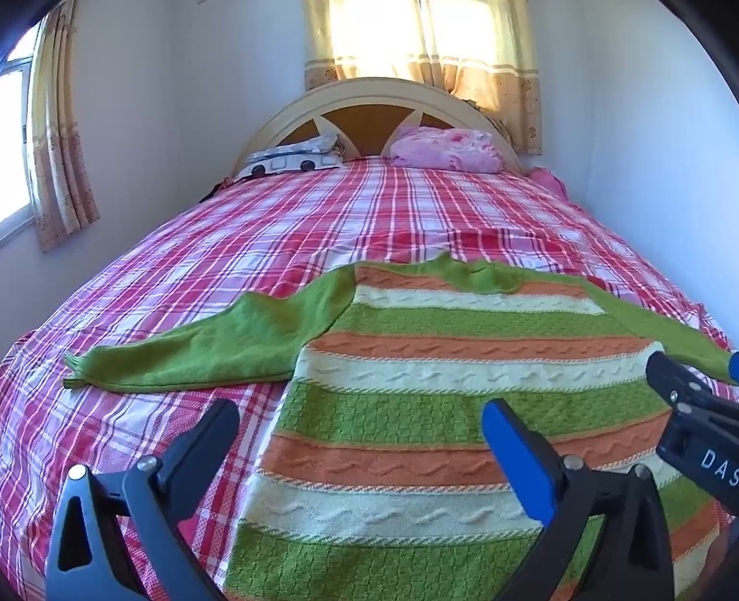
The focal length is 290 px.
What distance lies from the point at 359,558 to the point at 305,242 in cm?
51.0

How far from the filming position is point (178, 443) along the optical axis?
0.221 feet

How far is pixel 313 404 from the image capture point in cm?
22.3

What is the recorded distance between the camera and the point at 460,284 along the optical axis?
14.97 inches

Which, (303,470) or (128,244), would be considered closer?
(303,470)

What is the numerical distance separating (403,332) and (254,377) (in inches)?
6.18

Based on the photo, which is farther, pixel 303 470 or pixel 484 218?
pixel 484 218

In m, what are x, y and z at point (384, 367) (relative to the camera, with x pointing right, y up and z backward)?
(0.014, -0.060, -0.259)

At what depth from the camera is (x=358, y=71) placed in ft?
4.605

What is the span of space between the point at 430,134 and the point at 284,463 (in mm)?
1620

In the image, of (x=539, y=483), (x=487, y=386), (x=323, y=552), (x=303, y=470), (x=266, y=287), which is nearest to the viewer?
(x=539, y=483)

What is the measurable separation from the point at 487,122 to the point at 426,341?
176.1cm

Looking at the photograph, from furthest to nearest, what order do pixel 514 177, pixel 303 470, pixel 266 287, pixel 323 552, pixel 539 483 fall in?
pixel 514 177 → pixel 266 287 → pixel 303 470 → pixel 323 552 → pixel 539 483

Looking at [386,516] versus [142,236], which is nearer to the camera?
[386,516]

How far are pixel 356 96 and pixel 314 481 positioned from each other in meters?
1.888

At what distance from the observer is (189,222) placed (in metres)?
0.831

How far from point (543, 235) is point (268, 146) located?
1776 mm

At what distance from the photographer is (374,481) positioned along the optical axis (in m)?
0.168

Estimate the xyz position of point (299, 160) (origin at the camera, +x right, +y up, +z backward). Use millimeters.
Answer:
(-371, 765, -1420)

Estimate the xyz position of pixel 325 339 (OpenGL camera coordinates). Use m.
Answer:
(-0.044, -0.040, -0.291)

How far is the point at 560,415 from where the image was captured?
189 mm

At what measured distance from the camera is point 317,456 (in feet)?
0.611

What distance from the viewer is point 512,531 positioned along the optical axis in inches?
4.92
